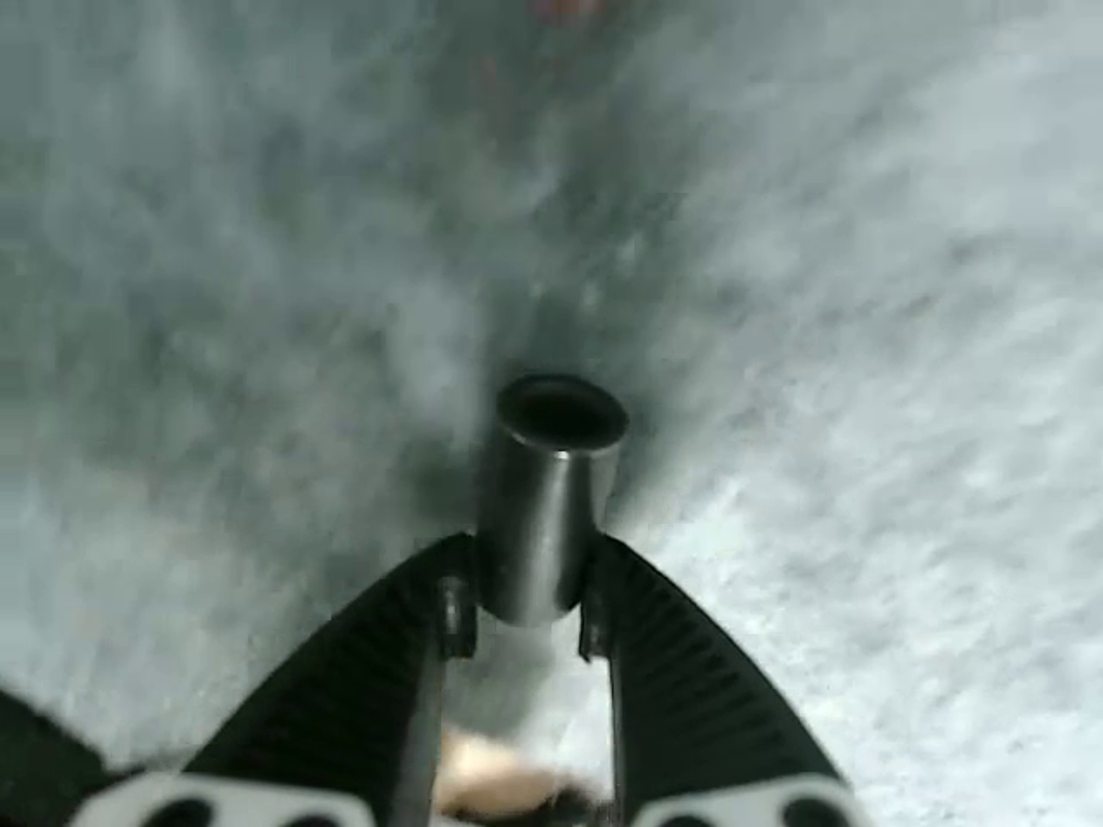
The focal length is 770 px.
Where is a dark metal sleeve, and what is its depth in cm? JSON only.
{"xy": [550, 483], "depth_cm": 9.8}
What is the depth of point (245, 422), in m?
0.12
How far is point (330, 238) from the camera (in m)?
0.10
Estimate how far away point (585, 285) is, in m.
0.10
